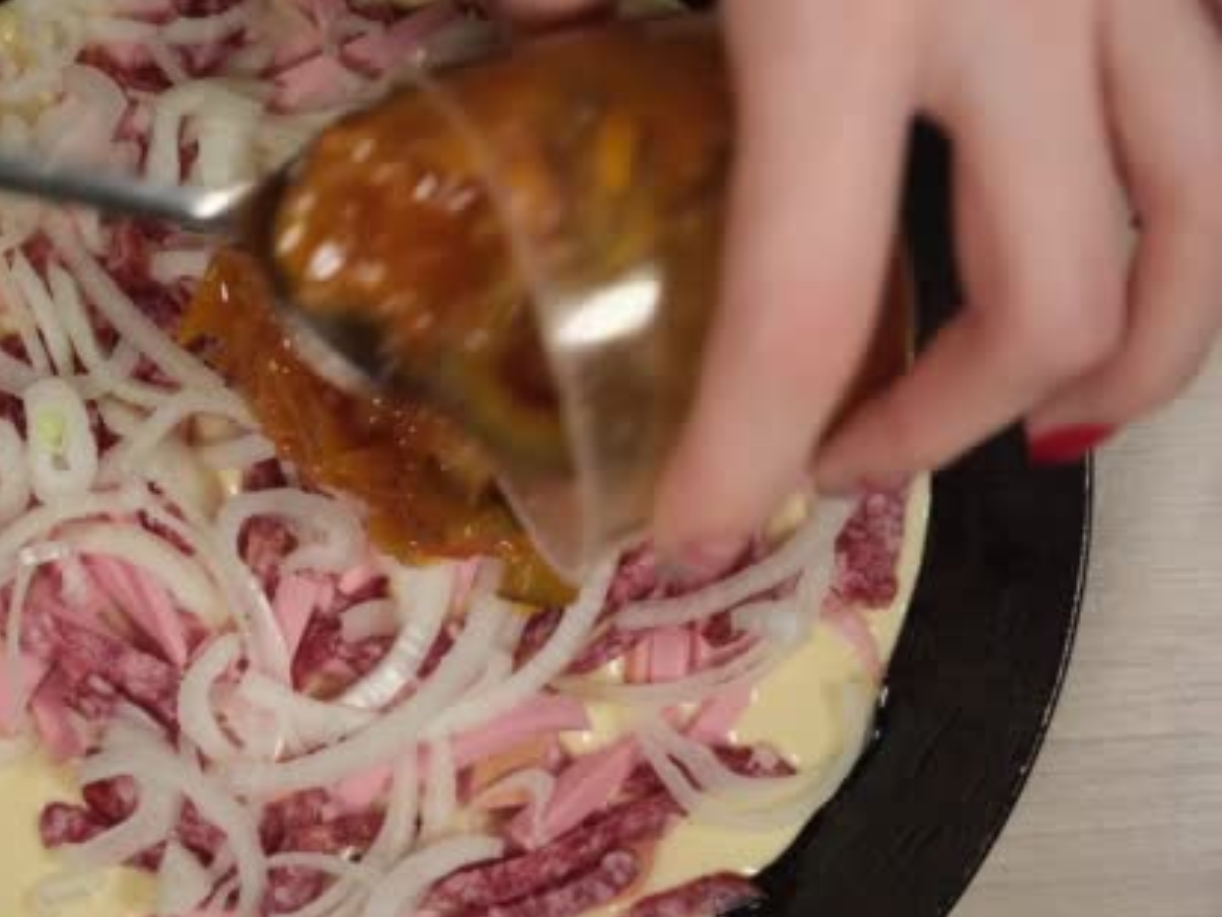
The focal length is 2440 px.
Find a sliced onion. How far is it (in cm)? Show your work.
Location: (392, 723)
Opposite edges: (244, 794), (513, 610)
Size in pixels = sqrt((513 - 244)^2 + (794 - 610)^2) = 326 px
True size: about 5.7 cm
Depth = focal length * true size / size in pixels = 2440 * 5.7 / 326 = 42.7 cm
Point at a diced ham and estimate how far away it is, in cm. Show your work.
Location: (483, 740)
Opposite edges: (338, 797), (584, 705)
Size in pixels = sqrt((584 - 338)^2 + (797 - 705)^2) = 263 px
True size: about 4.7 cm
Depth = focal length * true size / size in pixels = 2440 * 4.7 / 263 = 43.6 cm
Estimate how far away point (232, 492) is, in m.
0.44
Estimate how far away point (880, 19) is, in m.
0.30
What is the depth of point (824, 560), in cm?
43.5
